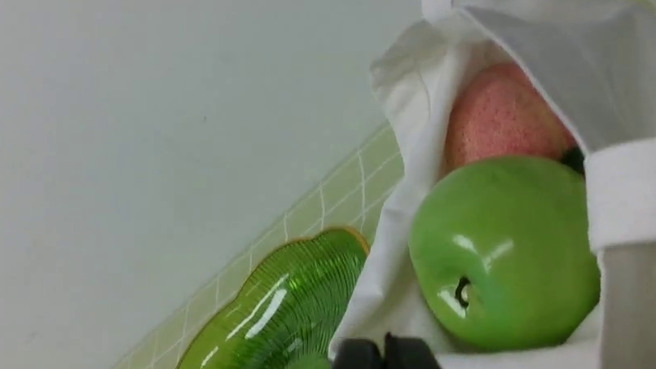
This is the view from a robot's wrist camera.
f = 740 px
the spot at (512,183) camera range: 0.29 meters
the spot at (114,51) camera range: 0.57 meters
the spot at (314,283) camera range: 0.50 meters
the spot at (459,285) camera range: 0.30 meters
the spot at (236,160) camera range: 0.64 meters
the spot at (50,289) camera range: 0.72 meters
